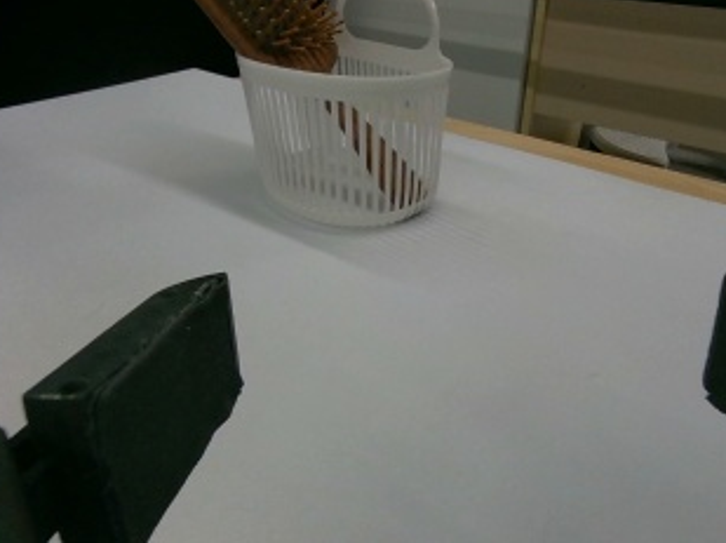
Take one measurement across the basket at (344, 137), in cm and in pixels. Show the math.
Real size ≈ 12.8 cm
Opposite edges: (253, 143), (447, 87)
Size in pixels = √((447 - 253)² + (143 - 87)²) = 202 px
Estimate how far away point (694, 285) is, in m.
0.282
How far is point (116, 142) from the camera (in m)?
0.435
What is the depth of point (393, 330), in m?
0.244
